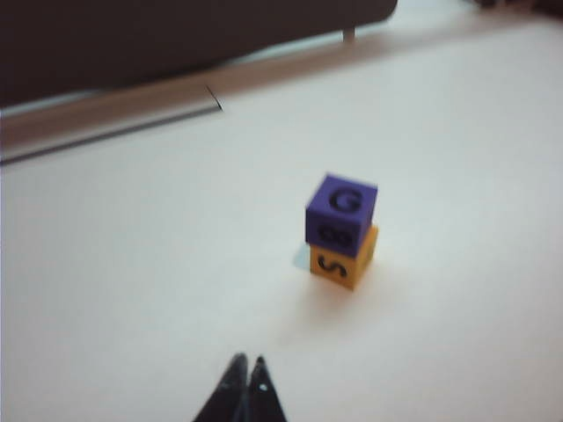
how far away is the purple block at pixel (340, 208) from the camera in this shot
[millimetres] No need to be exact.

Looks like 343 mm.

please estimate depth for the point at (108, 111)
[millimetres] No need to be exact.

It's roughly 651 mm from the lens.

How far apart are the point at (108, 111) and the purple block at pixel (340, 208) in real space, point to point? [millimetres] No need to be exact.

My estimate is 485 mm.

What distance is the point at (161, 382) from the camera at? [millimetres] No need to be exact.

It's about 342 mm away.

Which is closer to the camera if you compare the point at (121, 380) and the point at (366, 280)?

It looks like the point at (121, 380) is nearer.

Which has the larger depth value, the point at (61, 201) or the point at (223, 23)?

It would be the point at (223, 23).

The point at (122, 342) is how far from the camera? [millimetres] No need to be exact.

Roughly 369 mm.

